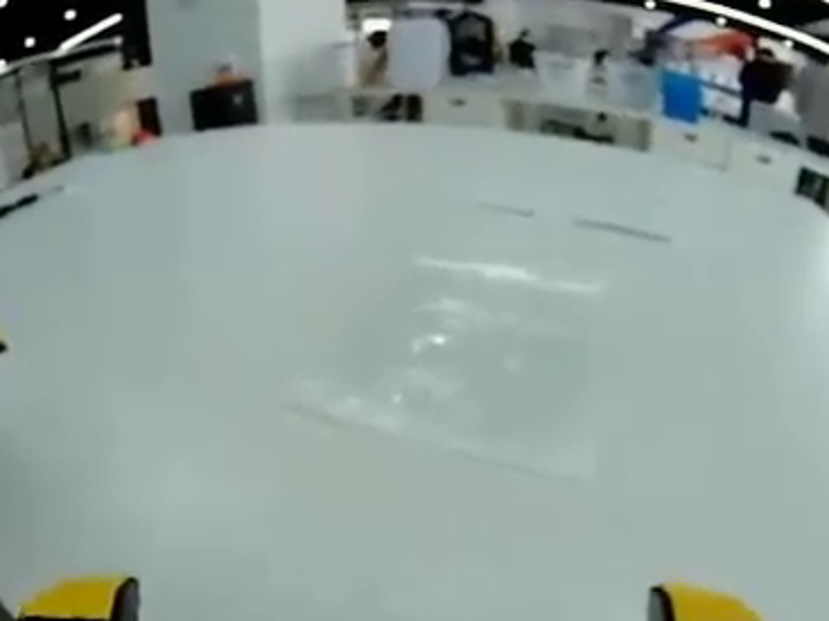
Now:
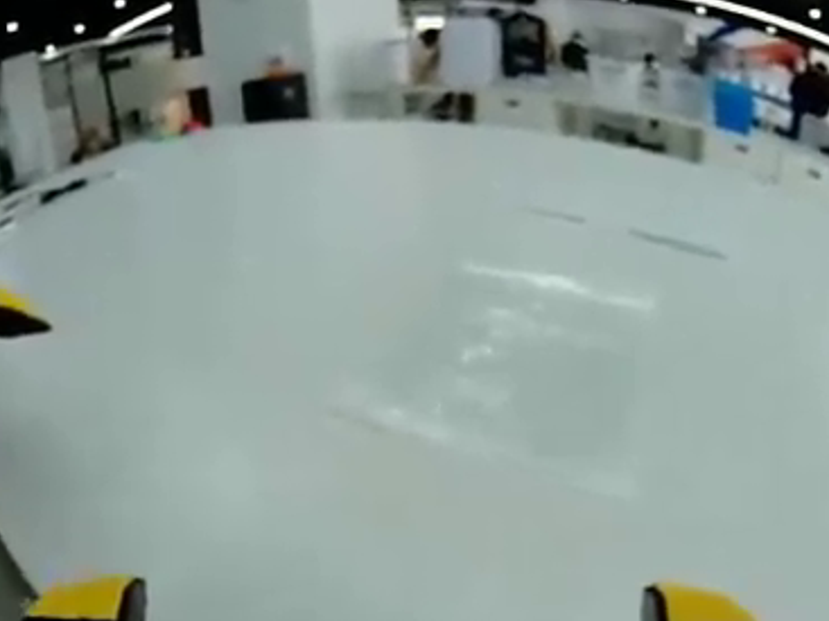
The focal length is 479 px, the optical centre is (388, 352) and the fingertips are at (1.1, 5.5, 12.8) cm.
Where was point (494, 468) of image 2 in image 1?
[452, 456]
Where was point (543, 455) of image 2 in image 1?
[500, 442]
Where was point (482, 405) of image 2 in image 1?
[436, 395]
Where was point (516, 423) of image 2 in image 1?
[472, 412]
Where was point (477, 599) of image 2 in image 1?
[447, 590]
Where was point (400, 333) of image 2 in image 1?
[352, 328]
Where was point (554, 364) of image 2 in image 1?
[507, 352]
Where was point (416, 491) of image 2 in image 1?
[376, 482]
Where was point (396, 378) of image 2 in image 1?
[349, 372]
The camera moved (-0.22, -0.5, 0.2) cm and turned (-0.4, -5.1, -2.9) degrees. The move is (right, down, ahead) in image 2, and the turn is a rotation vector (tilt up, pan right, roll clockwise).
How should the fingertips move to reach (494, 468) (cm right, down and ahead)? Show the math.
Match in image 1: (452, 456)
Lens distortion: too large to triangulate
Estimated depth ≈ 23.1 cm
Right of the camera ≈ 5.3 cm
Down from the camera ≈ 5.8 cm
From the fingertips = (right, down, depth) − fingertips = (5.3, 5.8, 23.1) − (1.1, 5.5, 12.8) = (4.2, 0.3, 10.3) cm
Would the fingertips close on that exact spot? no
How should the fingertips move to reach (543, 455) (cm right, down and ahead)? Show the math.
Match in image 1: (500, 442)
Lens distortion: too large to triangulate
Estimated depth ≈ 23.6 cm
Right of the camera ≈ 8.1 cm
Down from the camera ≈ 5.3 cm
From the fingertips = (right, down, depth) − fingertips = (8.1, 5.3, 23.6) − (1.1, 5.5, 12.8) = (7.0, -0.2, 10.8) cm
Would the fingertips close on that exact spot? no
